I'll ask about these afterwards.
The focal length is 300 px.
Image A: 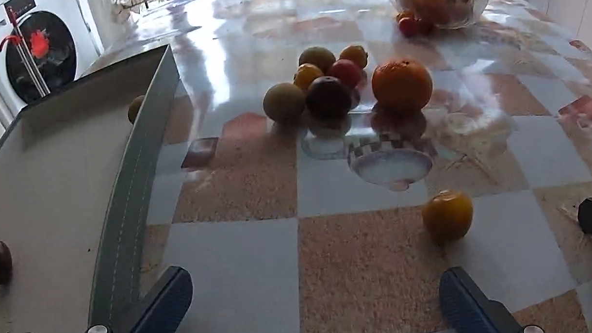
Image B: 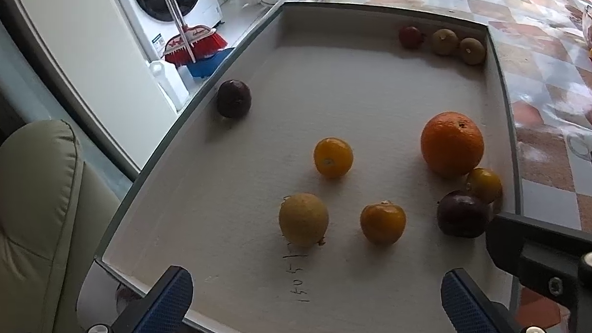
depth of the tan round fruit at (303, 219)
14.3 cm
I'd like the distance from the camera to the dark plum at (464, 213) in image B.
13.7 cm
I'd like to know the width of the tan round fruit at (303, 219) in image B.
2.4 cm
